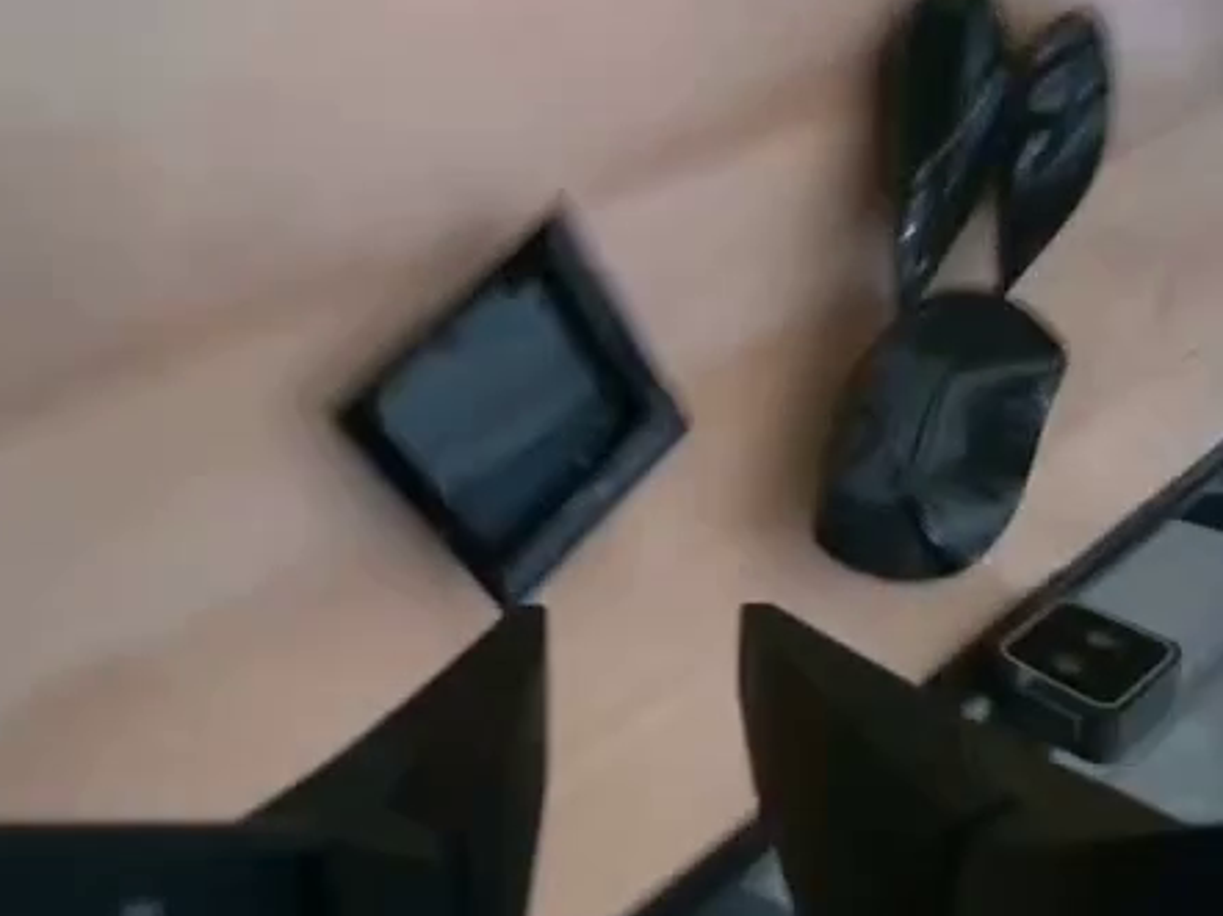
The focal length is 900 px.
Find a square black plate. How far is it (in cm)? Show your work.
Pixel: (516, 419)
Edge pixels: (422, 508), (627, 327)
Span in pixels = sqrt((627 - 422)^2 + (508 - 327)^2) = 273 px
Physical span: about 6.0 cm
Depth = focal length * physical span / span in pixels = 900 * 6.0 / 273 = 19.8 cm
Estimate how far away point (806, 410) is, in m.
0.252
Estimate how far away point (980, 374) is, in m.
0.250
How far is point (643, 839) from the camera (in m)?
0.263
